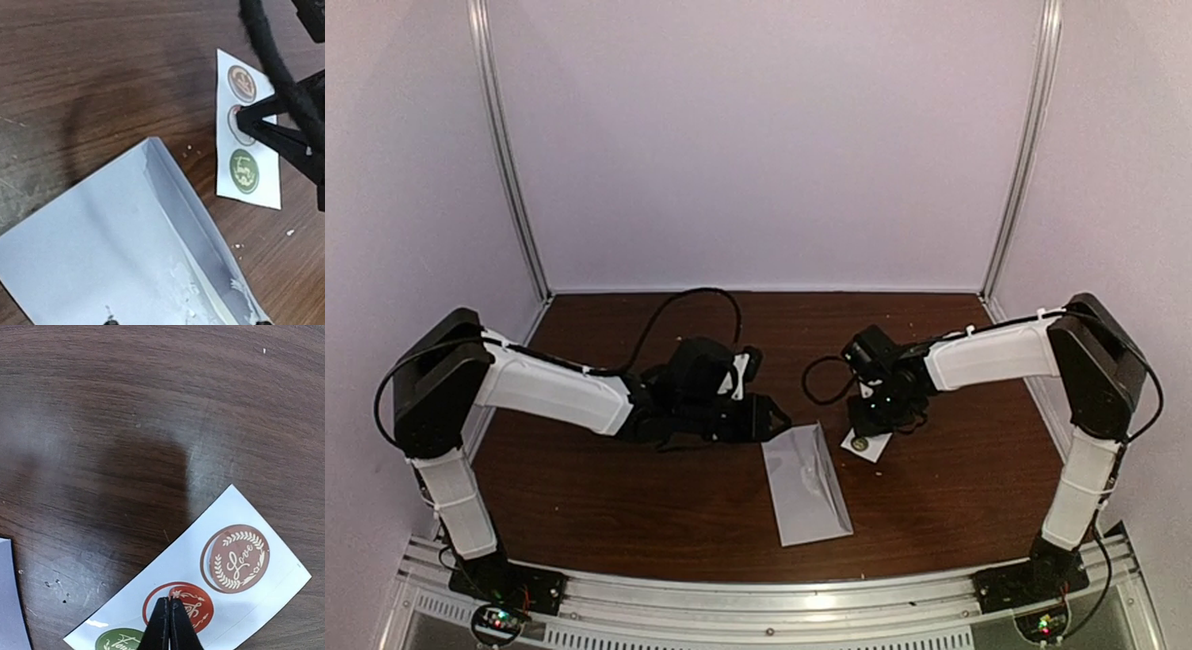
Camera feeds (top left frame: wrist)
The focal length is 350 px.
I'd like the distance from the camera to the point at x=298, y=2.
6.0 inches
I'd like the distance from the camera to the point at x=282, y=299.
9.2 inches
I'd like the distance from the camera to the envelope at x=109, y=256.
6.7 inches
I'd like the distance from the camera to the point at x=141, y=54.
8.3 inches
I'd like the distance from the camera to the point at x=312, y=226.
10.8 inches
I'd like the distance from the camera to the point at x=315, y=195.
11.3 inches
